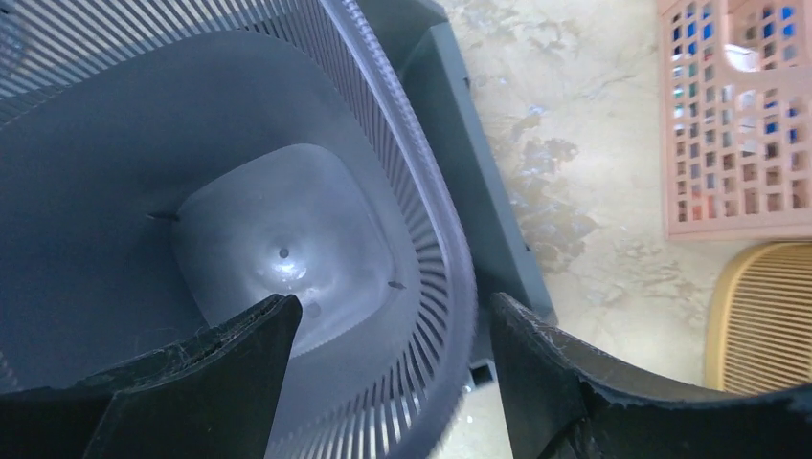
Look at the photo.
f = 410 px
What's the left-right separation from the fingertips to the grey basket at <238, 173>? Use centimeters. left 17.1
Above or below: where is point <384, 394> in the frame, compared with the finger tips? below
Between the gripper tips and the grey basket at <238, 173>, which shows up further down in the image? the gripper tips
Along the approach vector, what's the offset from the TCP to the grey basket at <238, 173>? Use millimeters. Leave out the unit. 248
